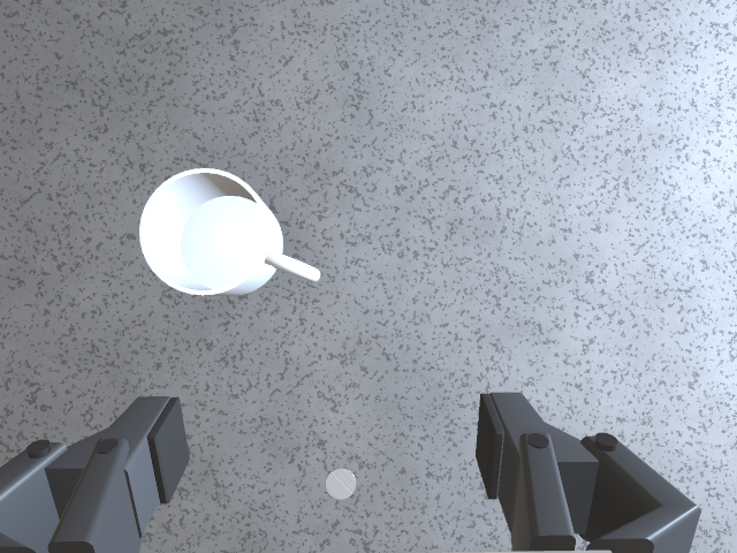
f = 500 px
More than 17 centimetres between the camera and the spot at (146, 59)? yes
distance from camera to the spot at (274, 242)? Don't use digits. thirty-five centimetres
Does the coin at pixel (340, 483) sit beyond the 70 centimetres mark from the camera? no
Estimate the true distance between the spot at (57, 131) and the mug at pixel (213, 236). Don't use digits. fifteen centimetres
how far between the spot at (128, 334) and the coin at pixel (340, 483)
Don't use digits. twenty centimetres
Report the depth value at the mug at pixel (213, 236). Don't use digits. thirty-nine centimetres
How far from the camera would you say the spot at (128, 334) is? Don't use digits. thirty-nine centimetres
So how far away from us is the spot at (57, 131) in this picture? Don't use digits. forty centimetres
